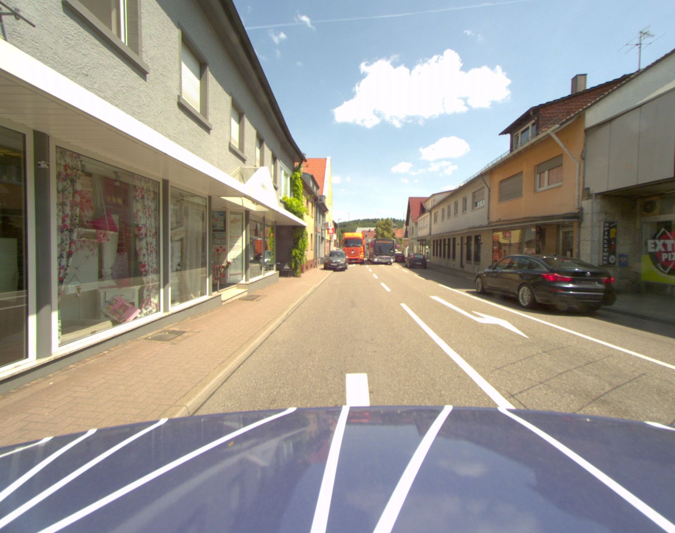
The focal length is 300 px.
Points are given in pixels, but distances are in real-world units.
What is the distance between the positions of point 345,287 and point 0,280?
11.9 m

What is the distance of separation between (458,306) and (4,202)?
19728 mm

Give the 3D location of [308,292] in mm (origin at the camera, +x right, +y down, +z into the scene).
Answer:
(-1162, 1016, 12039)

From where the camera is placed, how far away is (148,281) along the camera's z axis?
5.32 metres

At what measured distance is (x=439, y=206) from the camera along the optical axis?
3378 centimetres

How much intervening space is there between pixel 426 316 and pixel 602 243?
816 cm

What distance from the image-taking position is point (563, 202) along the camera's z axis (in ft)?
40.3

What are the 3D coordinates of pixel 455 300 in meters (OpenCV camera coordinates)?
(4.02, 1.14, 10.30)

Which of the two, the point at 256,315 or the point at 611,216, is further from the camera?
the point at 611,216

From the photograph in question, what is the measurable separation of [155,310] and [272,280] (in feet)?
26.5

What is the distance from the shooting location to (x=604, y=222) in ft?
35.0

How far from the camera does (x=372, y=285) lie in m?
14.7

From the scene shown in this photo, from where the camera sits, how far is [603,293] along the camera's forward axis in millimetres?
6589

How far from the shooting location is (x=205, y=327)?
20.6 ft

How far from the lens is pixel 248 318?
7345mm

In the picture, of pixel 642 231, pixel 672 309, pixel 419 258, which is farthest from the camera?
pixel 419 258

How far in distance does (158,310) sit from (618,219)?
14449 mm

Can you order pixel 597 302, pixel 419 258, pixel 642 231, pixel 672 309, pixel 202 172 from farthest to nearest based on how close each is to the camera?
pixel 419 258 → pixel 642 231 → pixel 672 309 → pixel 597 302 → pixel 202 172

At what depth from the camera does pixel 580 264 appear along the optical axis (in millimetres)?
11108

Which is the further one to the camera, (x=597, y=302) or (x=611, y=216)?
(x=611, y=216)

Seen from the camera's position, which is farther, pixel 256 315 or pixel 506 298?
pixel 506 298

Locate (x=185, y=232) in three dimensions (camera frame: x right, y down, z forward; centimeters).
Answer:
(-352, -78, 708)

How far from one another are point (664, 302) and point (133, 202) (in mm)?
14689
